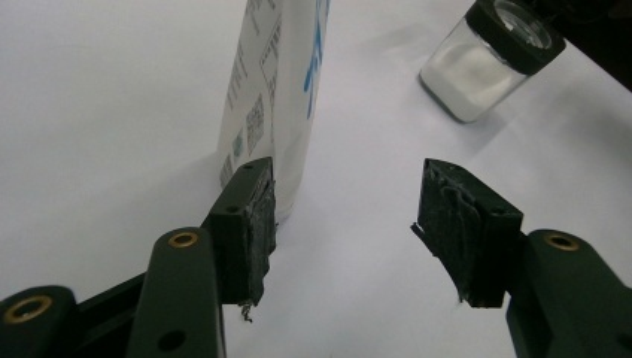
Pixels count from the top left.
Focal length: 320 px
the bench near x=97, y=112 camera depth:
18.4 centimetres
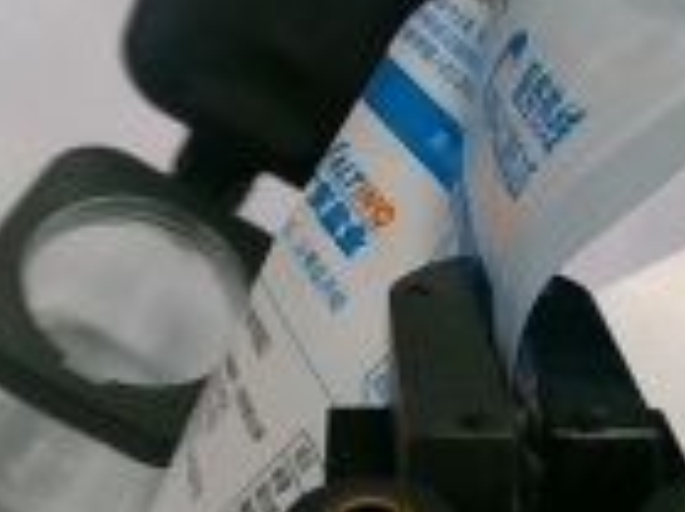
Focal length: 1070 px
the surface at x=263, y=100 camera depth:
28.3 centimetres
